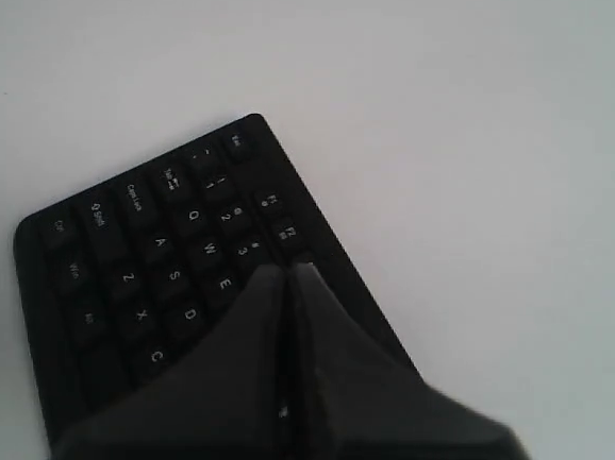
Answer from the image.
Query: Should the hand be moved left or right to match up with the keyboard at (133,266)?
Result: Confirmed: left.
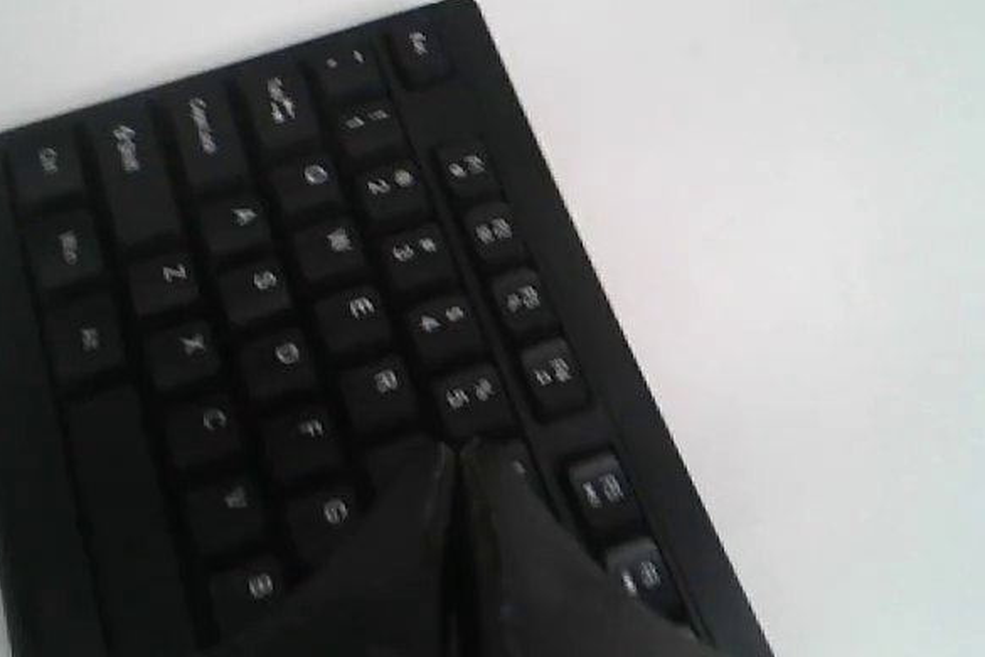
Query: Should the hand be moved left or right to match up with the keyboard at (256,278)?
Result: Confirmed: left.
